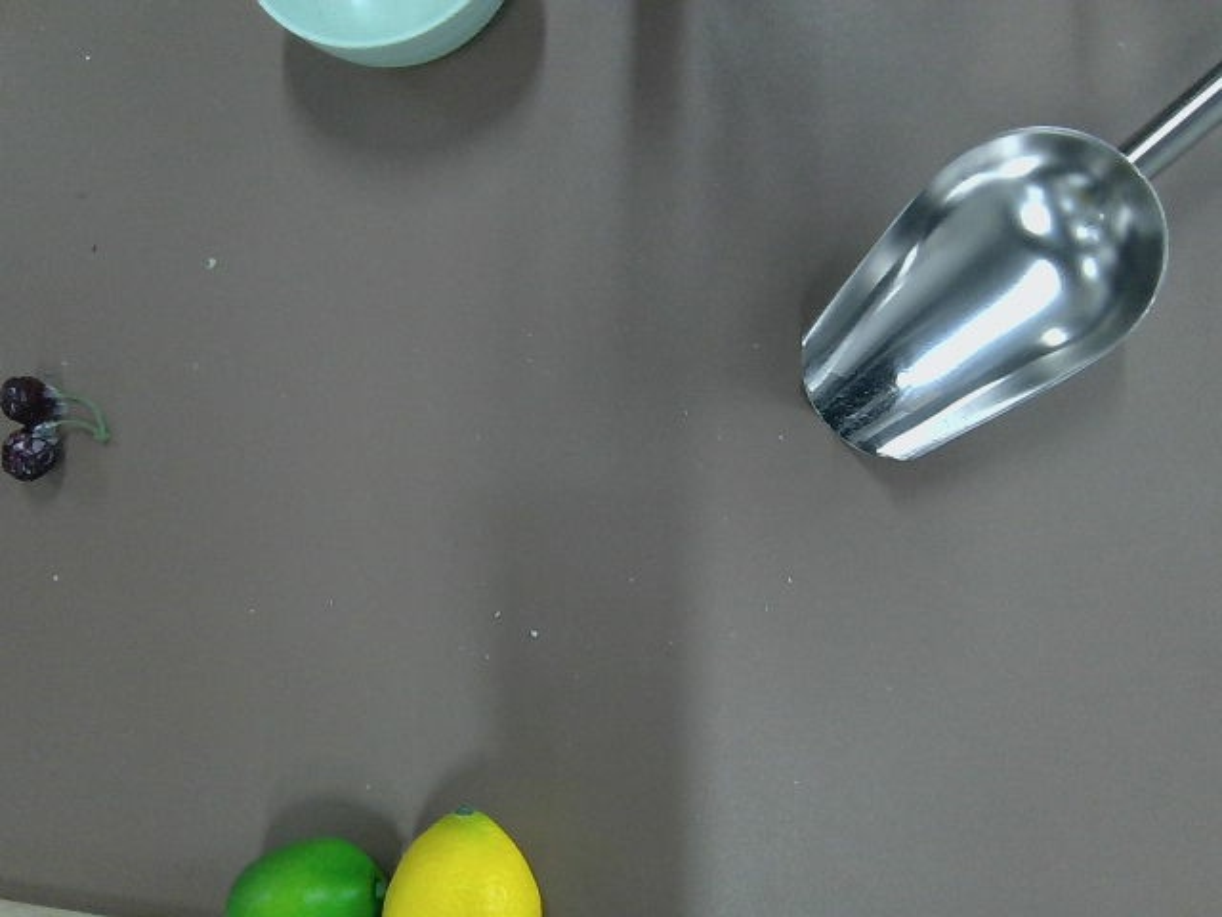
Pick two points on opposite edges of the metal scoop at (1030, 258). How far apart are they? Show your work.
Physical span ≈ 9.7 cm
Endpoints: (968, 151), (1089, 361)
Span in pixels = √((1089 - 968)² + (361 - 151)²) = 242 px
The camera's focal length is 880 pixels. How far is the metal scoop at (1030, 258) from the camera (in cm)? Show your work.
Distance = focal length × physical span / span in pixels = 880 × 9.7 / 242 = 35.3 cm
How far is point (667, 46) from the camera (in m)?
0.414
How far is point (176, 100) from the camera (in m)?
0.454
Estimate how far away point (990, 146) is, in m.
0.355
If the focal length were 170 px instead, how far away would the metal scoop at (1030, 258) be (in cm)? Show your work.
Distance = focal length × physical span / span in pixels = 170 × 9.7 / 242 = 6.8 cm
